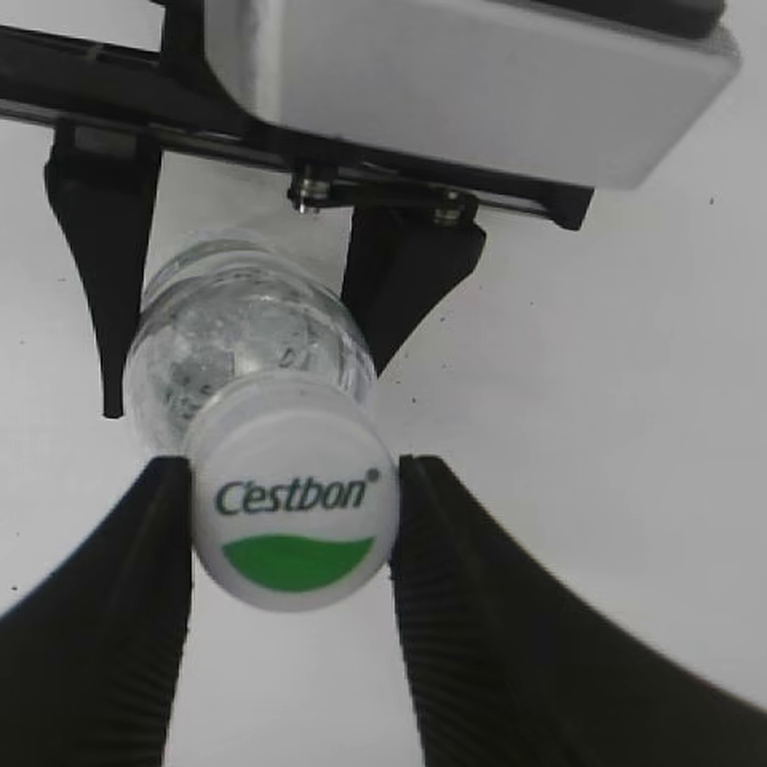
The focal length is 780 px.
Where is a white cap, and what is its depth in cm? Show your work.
Position in the image: (294, 472)
Endpoints: (193, 499), (397, 481)
Apparent span = sqrt((397 - 193)^2 + (499 - 481)^2) = 205 px
Physical span: about 2.8 cm
Depth = focal length * physical span / apparent span = 780 * 2.8 / 205 = 10.7 cm
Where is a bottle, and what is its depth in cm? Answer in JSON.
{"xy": [280, 499], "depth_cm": 10.6}
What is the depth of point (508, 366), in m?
0.297
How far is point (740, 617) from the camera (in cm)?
33.4
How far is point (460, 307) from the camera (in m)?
0.291
